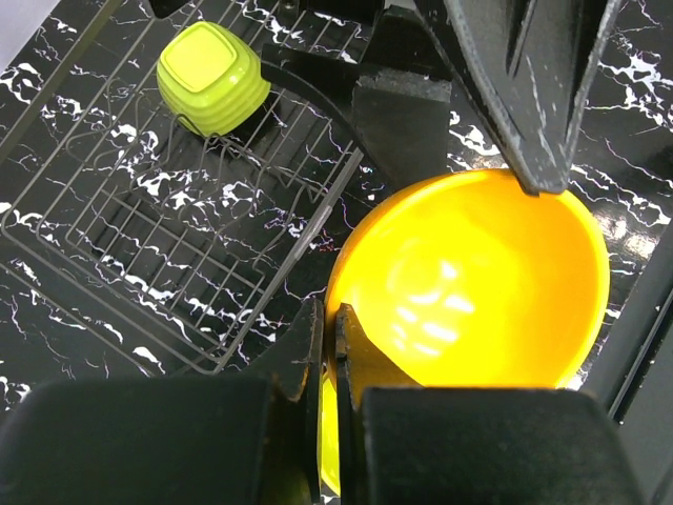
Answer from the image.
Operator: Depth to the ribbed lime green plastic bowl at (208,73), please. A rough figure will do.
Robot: ~37 centimeters
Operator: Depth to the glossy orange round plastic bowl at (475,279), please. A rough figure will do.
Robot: ~18 centimeters
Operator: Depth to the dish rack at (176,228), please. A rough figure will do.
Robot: ~42 centimeters
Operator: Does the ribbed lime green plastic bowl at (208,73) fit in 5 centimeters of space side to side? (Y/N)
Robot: N
